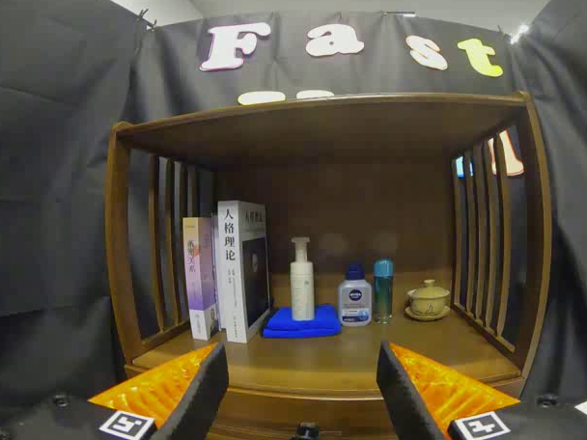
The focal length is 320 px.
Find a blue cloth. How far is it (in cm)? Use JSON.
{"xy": [284, 327], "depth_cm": 50.3}
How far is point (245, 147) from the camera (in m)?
0.496
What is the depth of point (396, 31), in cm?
112.3
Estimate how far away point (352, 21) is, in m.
1.123
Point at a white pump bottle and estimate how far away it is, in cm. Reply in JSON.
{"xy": [300, 269], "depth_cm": 56.4}
